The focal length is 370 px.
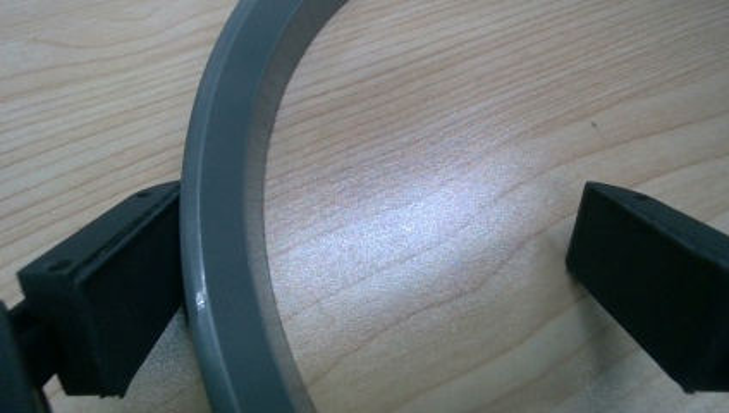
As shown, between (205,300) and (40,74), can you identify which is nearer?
(205,300)

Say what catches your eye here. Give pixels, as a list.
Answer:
- grey plastic ring [219, 214]

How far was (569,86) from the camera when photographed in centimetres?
11.9

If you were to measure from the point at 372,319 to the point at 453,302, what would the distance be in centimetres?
2.1

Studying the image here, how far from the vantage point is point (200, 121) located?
0.263 ft

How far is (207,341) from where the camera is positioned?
0.210 ft

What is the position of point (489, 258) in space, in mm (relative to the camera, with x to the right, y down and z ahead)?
(33, 14, 97)

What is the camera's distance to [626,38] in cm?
12.8

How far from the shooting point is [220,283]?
0.07 m

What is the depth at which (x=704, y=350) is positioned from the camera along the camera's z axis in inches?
2.29

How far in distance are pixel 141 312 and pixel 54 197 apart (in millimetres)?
61

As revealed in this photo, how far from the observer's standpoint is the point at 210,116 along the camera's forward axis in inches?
3.19

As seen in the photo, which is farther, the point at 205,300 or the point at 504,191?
the point at 504,191

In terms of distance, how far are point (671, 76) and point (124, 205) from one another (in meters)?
0.16

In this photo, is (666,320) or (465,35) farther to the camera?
(465,35)

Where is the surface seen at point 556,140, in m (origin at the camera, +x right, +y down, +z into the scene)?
(0.058, -0.020, 0.111)

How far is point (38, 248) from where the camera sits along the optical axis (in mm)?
95

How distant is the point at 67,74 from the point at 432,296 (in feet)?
0.42
